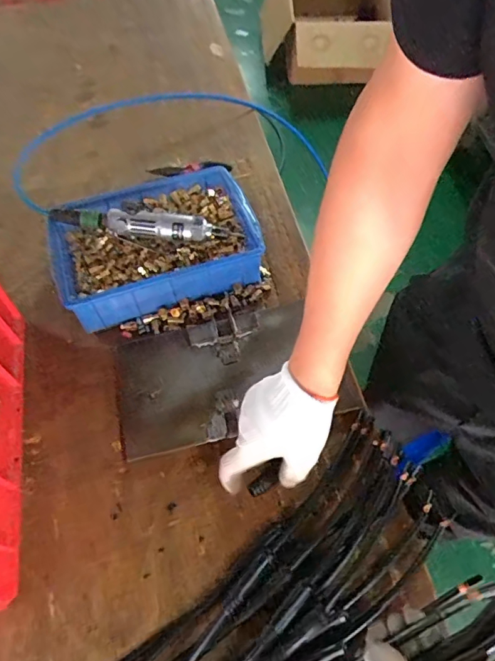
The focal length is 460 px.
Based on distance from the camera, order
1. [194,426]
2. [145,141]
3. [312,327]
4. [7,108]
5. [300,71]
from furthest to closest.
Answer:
1. [300,71]
2. [7,108]
3. [145,141]
4. [194,426]
5. [312,327]

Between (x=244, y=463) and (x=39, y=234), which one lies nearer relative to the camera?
(x=244, y=463)

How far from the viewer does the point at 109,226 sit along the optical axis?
687 mm

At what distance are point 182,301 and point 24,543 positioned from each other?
359 millimetres

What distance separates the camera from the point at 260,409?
48.3 cm

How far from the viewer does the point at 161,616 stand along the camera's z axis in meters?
0.48

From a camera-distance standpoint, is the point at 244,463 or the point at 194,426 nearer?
the point at 244,463

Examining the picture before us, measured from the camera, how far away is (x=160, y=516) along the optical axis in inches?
21.23

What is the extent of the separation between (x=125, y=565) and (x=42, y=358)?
30.5 centimetres

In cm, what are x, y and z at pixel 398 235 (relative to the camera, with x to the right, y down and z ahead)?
(13.3, -8.4, 40.1)

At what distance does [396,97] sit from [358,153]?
0.154 feet

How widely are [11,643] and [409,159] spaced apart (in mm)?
600

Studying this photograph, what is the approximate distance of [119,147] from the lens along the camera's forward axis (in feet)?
2.87

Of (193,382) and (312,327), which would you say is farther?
(193,382)

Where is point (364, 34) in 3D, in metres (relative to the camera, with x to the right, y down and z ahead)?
(0.503, -1.268, 1.934)

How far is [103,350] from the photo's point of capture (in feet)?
2.16

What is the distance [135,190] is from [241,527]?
0.51 m

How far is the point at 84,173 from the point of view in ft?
2.85

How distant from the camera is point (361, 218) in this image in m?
0.38

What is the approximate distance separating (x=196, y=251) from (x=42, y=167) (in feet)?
1.17

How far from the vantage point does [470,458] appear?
0.58 metres

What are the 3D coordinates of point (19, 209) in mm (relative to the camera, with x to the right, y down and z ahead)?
(-390, -208, 782)

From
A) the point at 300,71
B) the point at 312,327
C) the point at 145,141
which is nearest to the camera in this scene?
the point at 312,327
